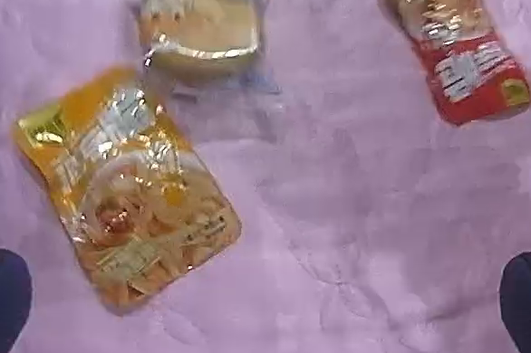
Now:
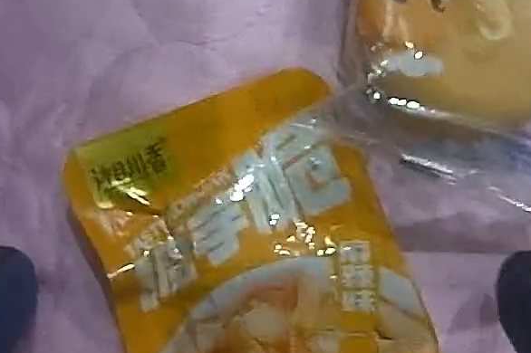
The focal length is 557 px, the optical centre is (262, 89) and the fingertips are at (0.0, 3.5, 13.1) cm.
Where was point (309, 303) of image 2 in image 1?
[143, 171]
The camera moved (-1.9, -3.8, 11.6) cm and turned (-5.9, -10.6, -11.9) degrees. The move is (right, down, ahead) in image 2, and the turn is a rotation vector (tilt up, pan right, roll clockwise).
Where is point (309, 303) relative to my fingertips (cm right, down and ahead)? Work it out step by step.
Match in image 1: (143, 171)
Lens distortion: noticeable, but triangulation still works here
Without the rotation = (143, 171) rotated by (5.9, 10.6, 11.9) degrees = (240, 97)
Disparity in y = 97 - 303 = -206 px
Pixels from centre = 97 - 89 = 8 px
Depth = (focal length · move down - pixels from centre · move ahead) / disparity = (557 · (-3.8) - 8 · 11.6) / (-206) = (-2116.6 - 92.8) / (-206) = -2209.4 / (-206) = 10.7 cm
Right of the camera ≈ 1.0 cm
Down from the camera ≈ 4.4 cm
Offset = (right, down, depth) - fingertips = (1.0, 4.4, 10.7) - (0.0, 3.5, 13.1) = (1.0, 0.9, -2.4) cm
Is that point where the fingertips would close? maybe
